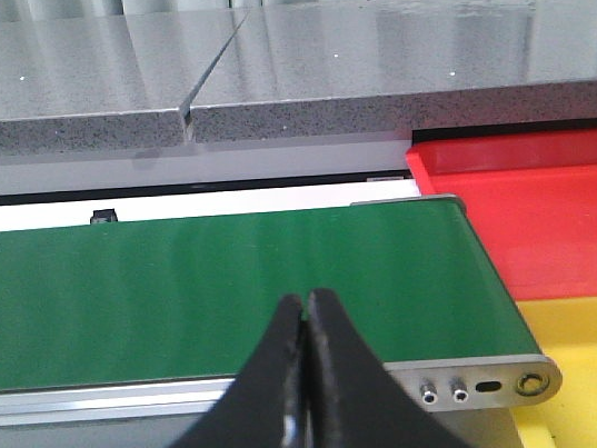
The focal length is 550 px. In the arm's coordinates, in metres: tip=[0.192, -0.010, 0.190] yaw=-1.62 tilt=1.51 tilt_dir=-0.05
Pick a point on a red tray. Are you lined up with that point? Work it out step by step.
Red tray: at (563, 203)
Spot straight below the gripper: below the image
Offset right in the image: about 0.219 m
Offset up in the image: about 0.352 m
Image right, in the arm's axes = (cos(yaw), sin(yaw)) = (cos(-1.62), sin(-1.62)) = (-0.049, -0.999)
Image up, in the arm's axes = (-sin(yaw), cos(yaw)) = (0.999, -0.049)
Move = offset right * image right + offset up * image up = 0.219 * (-0.049, -0.999) + 0.352 * (0.999, -0.049) = (0.341, -0.236) m
Goal = tip + move = (0.192, -0.010) + (0.341, -0.236) = (0.533, -0.246) m
Length of the move = sqrt(0.341^2 + (-0.236)^2) = 0.415 m
Lined up (within 0.02 m)? 0.415 >= 0.02, so no
